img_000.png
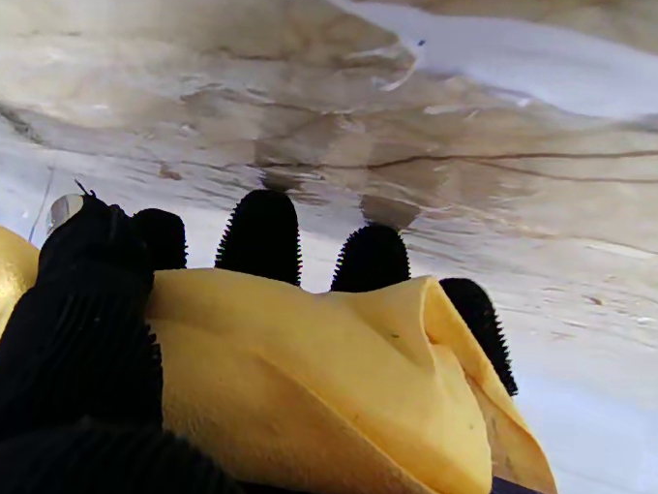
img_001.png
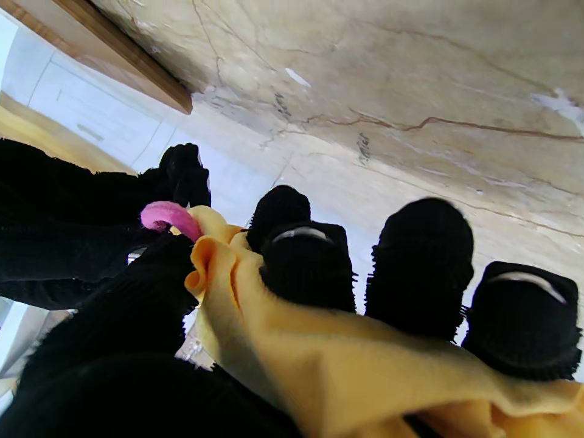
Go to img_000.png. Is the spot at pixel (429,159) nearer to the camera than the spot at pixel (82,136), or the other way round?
The spot at pixel (429,159)

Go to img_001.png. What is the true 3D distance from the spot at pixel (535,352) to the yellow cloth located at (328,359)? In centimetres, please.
4.0 centimetres

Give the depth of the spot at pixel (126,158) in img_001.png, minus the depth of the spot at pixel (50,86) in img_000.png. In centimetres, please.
69.1 centimetres

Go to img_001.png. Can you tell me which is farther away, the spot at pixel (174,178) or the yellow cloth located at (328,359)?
The spot at pixel (174,178)

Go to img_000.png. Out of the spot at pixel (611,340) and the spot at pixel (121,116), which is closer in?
The spot at pixel (121,116)

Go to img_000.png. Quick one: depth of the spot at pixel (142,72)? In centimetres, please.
8.6 centimetres

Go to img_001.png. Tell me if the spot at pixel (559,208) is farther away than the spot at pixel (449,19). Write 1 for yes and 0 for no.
1

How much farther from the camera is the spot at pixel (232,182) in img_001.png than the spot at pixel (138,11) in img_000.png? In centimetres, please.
59.2 centimetres

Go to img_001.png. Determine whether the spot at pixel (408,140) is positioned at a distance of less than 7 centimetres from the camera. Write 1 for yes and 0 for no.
0

